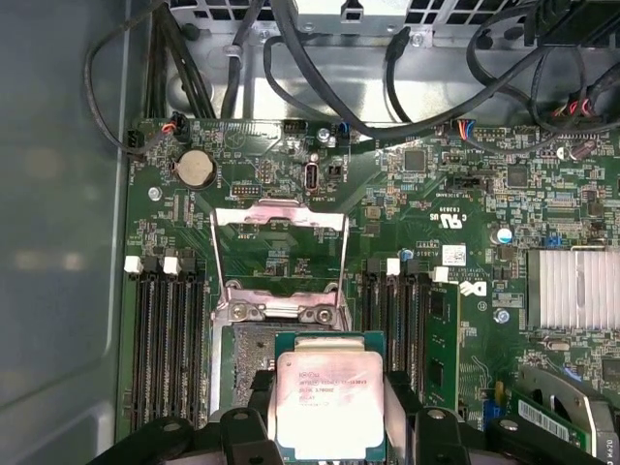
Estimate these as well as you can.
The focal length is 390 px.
Input: What's the range from the camera to the surface at column 342, row 325 (cm)? Use a full sentence.
Output: The surface at column 342, row 325 is at a depth of 20.8 centimeters.
Input: How much is the distance from the surface at column 108, row 191 to the surface at column 564, row 372 (cm)? Use a full sentence.
Output: The real-world distance between the surface at column 108, row 191 and the surface at column 564, row 372 is approximately 26.5 centimeters.
Input: How far does the camera sit from the surface at column 519, row 191 (cm)? Use a full sentence.
Output: Seen from the camera, the surface at column 519, row 191 lies at a depth of 21.4 centimeters.
Input: Determine the distance from the surface at column 342, row 325 to the surface at column 127, row 285. Answer in cm. Use a full sentence.
Output: The segment joining the surface at column 342, row 325 and the surface at column 127, row 285 has a length of 12.0 centimeters.
Input: what is distance between the surface at column 363, row 116 and the surface at column 349, row 294
Answer in cm. Use a full sentence.
Output: distance from the surface at column 363, row 116 to the surface at column 349, row 294 is roughly 10.6 centimeters
Input: What distance is the surface at column 127, row 285 from the camera at (cm)? Use a full sentence.
Output: The distance from the camera to the surface at column 127, row 285 is 21.1 centimeters.
